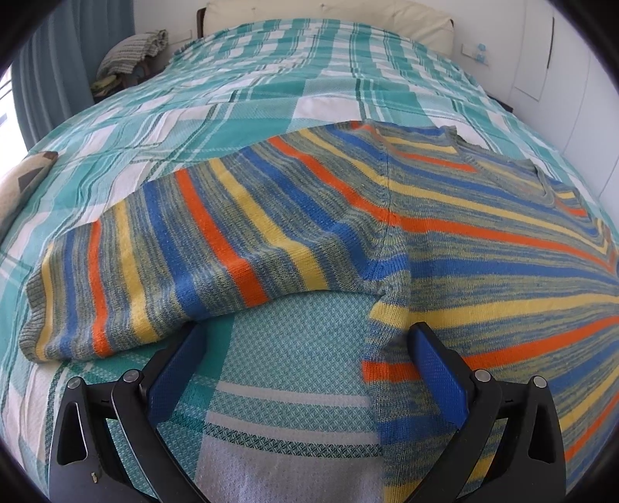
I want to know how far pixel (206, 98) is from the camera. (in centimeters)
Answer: About 27.8 centimeters from the camera.
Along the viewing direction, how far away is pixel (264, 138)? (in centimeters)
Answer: Estimated at 18.8 centimeters.
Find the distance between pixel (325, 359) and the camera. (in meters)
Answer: That's 0.086 meters.
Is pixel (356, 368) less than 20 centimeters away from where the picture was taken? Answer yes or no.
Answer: yes
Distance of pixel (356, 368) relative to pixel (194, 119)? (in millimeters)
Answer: Approximately 279 millimeters.
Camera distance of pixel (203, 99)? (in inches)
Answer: Close to 10.8 inches.
